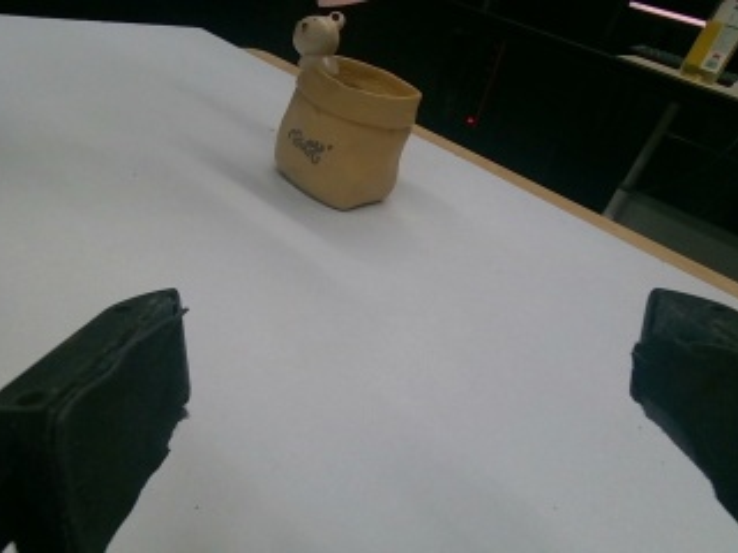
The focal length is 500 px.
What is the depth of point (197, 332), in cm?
20.3
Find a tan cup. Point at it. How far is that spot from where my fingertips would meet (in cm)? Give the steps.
Where the fingertips would meet: pixel (407, 305), depth ≈ 11.2 cm
Tan cup: pixel (349, 116), depth ≈ 28.9 cm
Ahead = object depth − fingertip depth = 28.9 − 11.2 = 17.7 cm
Right of the fingertips ≈ -2.0 cm
Down from the fingertips ≈ -9.9 cm
Total distance = √(ahead² + right² + down²) = √(17.7² + (-2.0)² + (-9.9)²) = 20.4 cm
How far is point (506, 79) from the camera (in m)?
1.75
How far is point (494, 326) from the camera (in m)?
0.26
